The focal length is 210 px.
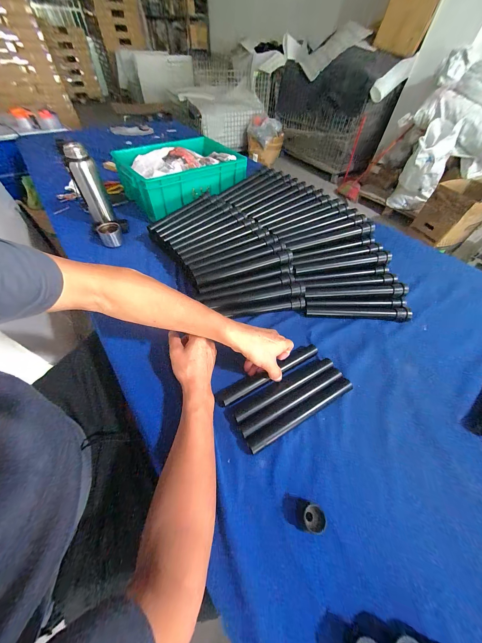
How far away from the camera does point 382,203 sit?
2070 millimetres

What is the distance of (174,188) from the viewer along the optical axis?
700 mm

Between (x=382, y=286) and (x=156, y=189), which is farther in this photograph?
(x=156, y=189)

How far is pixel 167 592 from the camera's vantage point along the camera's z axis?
0.197 m

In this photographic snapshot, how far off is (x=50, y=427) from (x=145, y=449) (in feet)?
0.577

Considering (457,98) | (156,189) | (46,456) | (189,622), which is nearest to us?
(189,622)

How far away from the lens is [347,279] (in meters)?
0.542

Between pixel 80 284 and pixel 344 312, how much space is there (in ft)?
1.702

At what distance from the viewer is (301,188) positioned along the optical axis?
69.9 centimetres

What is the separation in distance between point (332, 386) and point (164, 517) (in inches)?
12.57

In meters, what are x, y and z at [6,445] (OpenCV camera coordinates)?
(-0.227, 0.120, 0.208)

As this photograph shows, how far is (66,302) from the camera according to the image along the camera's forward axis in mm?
289

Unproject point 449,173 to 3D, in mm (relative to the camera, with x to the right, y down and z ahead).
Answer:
(1807, -1285, 1850)

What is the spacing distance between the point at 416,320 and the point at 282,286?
13.19 inches

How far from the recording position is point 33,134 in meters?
1.199

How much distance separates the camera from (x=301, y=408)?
1.239 ft

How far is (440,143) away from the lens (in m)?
1.641

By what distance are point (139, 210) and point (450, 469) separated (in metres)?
1.073

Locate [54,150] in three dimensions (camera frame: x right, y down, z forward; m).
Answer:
(-1.030, -0.946, 1.185)

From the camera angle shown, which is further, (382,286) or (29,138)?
(29,138)

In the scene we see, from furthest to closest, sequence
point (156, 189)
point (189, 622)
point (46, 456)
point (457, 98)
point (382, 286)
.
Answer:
point (457, 98) → point (156, 189) → point (382, 286) → point (46, 456) → point (189, 622)

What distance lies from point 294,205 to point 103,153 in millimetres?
1164

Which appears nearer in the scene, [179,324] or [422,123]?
[179,324]
